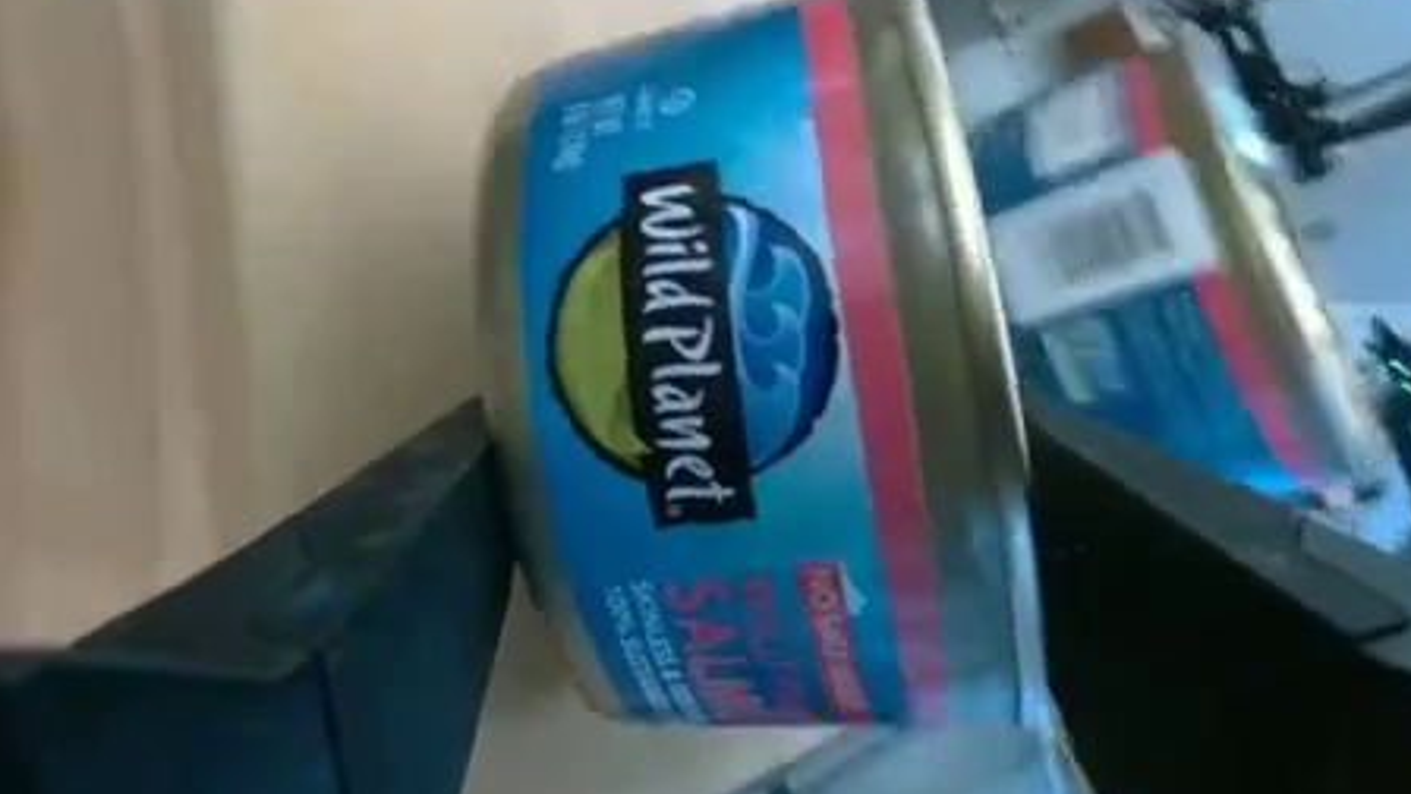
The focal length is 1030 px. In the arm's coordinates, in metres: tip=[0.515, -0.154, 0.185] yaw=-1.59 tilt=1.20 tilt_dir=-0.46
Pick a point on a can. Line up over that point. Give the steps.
Can: at (754, 385)
Where the gripper would land: (21, 723)
Offset right in the picture ≈ -0.021 m (measured parallel to the ground, though from here the point appears right of the landing spot)
Offset up in the picture ≈ -0.008 m (measured parallel to the ground, though from here the point appears above the landing spot)
Picture right, in the arm's axes = (cos(yaw), sin(yaw)) = (cos(-1.59), sin(-1.59)) = (-0.019, -1.000)
Picture up, in the arm's axes = (-sin(yaw), cos(yaw)) = (1.000, -0.019)
Move = offset right × picture right + offset up × picture up = -0.021 × (-0.019, -1.000) + (-0.008) × (1.000, -0.019) = (-0.008, 0.021) m
Goal = tip + move = (0.515, -0.154) + (-0.008, 0.021) = (0.507, -0.133) m
Distance to move = √((-0.008)² + 0.021²) = 0.022 m
Lined up before moving (within 0.02 m)? 0.022 ≥ 0.02, so no
